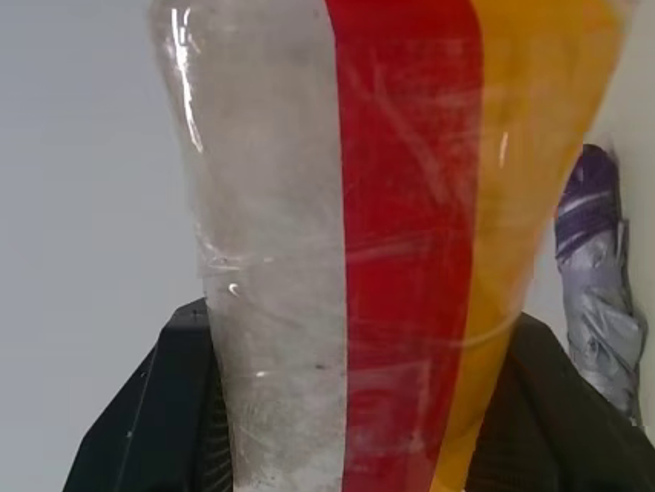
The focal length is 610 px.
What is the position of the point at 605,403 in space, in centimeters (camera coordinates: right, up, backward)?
(3.0, -1.7, -6.6)

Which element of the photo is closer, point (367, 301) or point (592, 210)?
point (367, 301)

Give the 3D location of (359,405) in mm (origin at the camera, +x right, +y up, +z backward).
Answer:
(4, -18, -70)

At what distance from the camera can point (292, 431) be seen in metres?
0.07

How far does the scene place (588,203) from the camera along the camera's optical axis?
468 millimetres

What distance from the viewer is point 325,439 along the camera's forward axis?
0.238ft

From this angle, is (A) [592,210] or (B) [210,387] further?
(A) [592,210]

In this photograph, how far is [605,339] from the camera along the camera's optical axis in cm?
44.5

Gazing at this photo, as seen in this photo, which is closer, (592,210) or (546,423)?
(546,423)

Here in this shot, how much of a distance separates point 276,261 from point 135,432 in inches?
0.91

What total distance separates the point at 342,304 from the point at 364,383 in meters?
0.01

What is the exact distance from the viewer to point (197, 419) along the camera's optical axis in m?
0.06

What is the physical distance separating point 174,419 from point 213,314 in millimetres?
13

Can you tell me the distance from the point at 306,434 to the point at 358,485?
0.01 m

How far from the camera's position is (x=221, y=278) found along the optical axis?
0.07 m

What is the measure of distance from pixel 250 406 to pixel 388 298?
0.02m

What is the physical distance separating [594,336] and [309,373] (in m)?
0.43

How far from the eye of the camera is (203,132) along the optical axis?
62 millimetres

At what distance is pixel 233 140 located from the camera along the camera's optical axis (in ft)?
0.20

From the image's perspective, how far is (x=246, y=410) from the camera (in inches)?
2.88

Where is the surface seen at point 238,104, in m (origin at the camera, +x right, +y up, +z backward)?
(-0.009, 0.014, -0.061)
